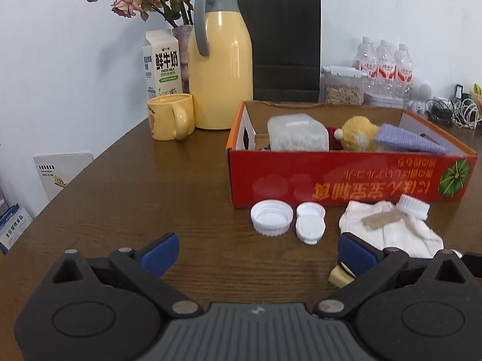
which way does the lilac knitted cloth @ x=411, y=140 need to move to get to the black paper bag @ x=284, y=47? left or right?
Left.
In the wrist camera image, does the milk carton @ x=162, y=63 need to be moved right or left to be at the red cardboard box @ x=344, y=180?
Right.
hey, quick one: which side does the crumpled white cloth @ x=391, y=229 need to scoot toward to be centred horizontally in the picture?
Left.
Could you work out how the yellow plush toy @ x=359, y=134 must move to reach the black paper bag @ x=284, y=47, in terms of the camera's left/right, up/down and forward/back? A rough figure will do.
Left 8 centimetres, up 26 centimetres, forward 24 centimetres.
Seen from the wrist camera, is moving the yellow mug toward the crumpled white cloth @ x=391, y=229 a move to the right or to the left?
Right.
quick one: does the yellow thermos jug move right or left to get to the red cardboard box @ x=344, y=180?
Right.
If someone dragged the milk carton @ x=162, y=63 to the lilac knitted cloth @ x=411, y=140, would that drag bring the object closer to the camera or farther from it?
Closer.
